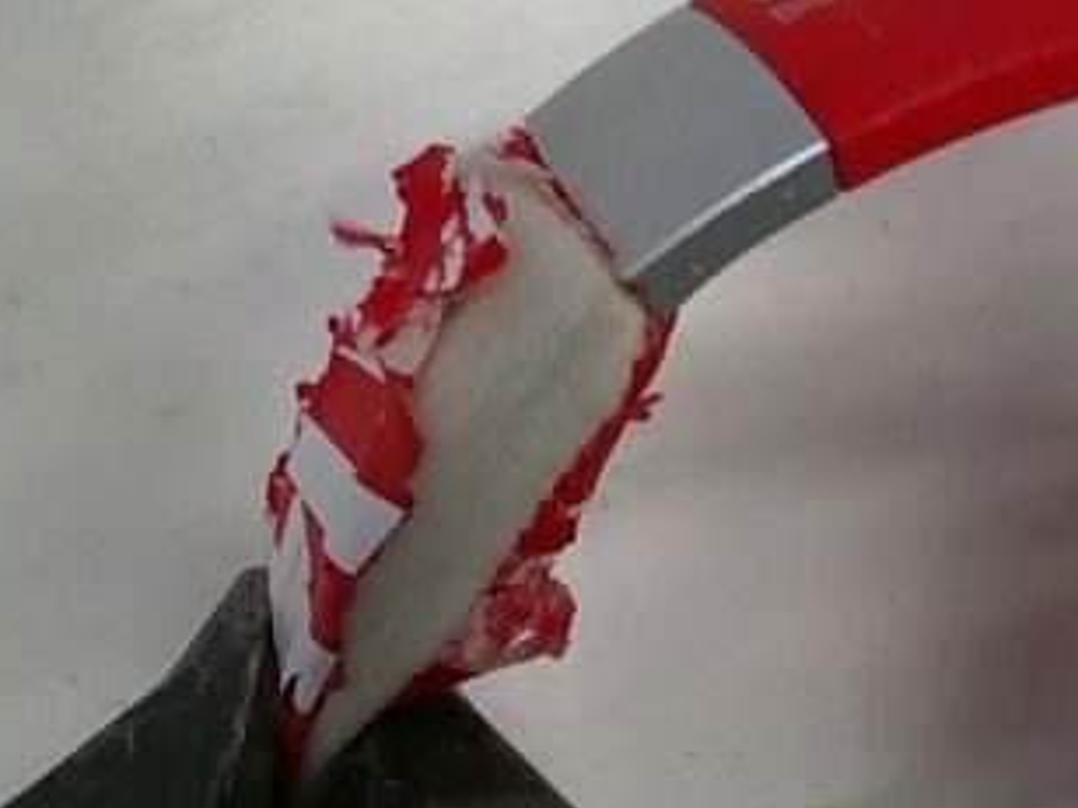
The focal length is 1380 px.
In image coordinates where y increases downward, which object has the smaller y value: the short grey metal collar or the torn white padding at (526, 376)?

The short grey metal collar

If pixels are streamed from the bottom row upward, does the short grey metal collar arrive after the torn white padding?

Yes

